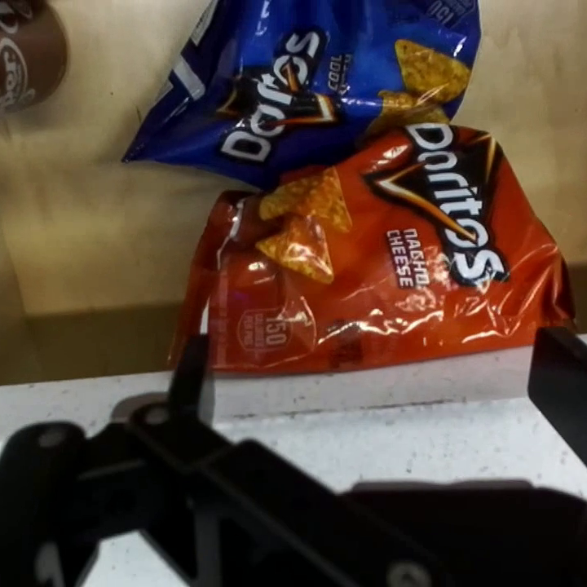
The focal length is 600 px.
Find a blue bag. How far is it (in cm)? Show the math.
Position in the image: (304, 74)
Edges: (160, 94), (463, 94)
Apparent span = 463 - 160 = 303 px
Real span ≈ 13.4 cm
Distance = focal length × real span / apparent span = 600 × 13.4 / 303 = 26.5 cm
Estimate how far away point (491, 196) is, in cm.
23.2
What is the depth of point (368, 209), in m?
0.23
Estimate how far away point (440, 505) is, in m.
0.09
